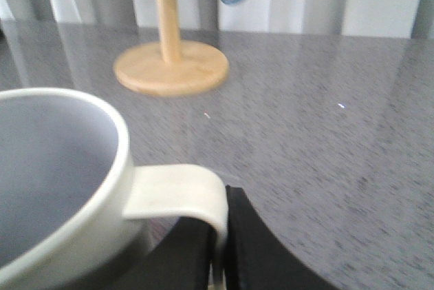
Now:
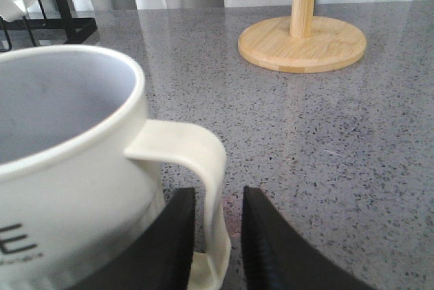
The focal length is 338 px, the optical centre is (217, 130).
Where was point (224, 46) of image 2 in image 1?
[106, 64]
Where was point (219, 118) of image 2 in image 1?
hidden
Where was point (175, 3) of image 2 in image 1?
[89, 18]
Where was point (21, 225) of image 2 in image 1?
out of view
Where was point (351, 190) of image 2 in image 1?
hidden
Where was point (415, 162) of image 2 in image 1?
hidden
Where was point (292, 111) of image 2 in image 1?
hidden
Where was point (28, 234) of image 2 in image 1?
out of view
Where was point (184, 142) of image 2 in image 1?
moved
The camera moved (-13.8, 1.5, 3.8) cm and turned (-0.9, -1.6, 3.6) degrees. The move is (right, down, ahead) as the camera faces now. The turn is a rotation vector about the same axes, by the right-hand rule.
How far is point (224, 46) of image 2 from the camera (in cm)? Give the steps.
Same point in image 1: (106, 64)
Lens distortion: small
Without the rotation = (106, 64) rotated by (0.9, 1.6, -3.6) degrees = (112, 66)
Disparity in x = 112 − 224 = -112 px
Pixels from centre = 112 − 217 = -105 px
Depth = (focal length × move right − pixels from centre × move ahead) / disparity = (338 × (-13.8) − (-105) × 3.8) / (-112) = (-4664.4 − (-399)) / (-112) = -4265.4 / (-112) = 38.1 cm
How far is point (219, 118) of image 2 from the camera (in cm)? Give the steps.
Same point in image 1: hidden, so can't triangulate
Depth by eye ≈ 26.5 cm
